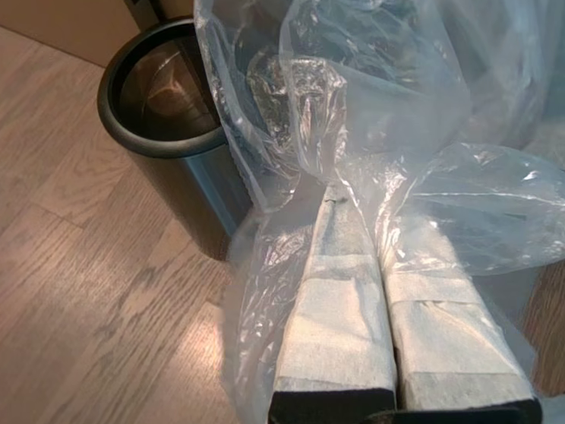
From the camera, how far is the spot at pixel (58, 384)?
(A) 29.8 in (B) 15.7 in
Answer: (A) 29.8 in
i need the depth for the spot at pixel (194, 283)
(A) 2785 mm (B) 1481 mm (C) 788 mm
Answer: (C) 788 mm
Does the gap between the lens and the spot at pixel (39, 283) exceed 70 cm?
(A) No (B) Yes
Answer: (B) Yes
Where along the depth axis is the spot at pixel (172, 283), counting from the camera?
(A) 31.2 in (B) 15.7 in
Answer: (A) 31.2 in
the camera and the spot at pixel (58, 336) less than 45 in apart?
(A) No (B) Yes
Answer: (B) Yes
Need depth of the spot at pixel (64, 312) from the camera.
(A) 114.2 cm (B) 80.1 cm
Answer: (B) 80.1 cm
